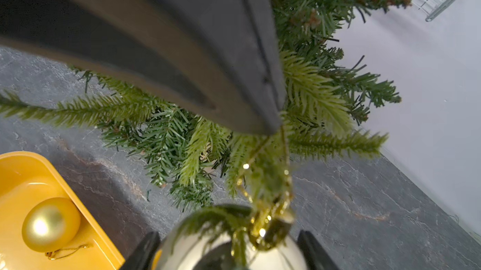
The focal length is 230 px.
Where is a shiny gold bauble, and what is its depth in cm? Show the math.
Pixel: (52, 222)
Edge pixels: (33, 207), (68, 242)
Apparent size = √((68 - 33)² + (242 - 207)²) = 49 px
Real size ≈ 5.6 cm
Distance from the camera = focal length · real size / apparent size = 230 · 5.6 / 49 = 26.3 cm
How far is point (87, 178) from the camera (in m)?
0.35
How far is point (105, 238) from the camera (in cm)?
25.9
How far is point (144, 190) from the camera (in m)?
0.36
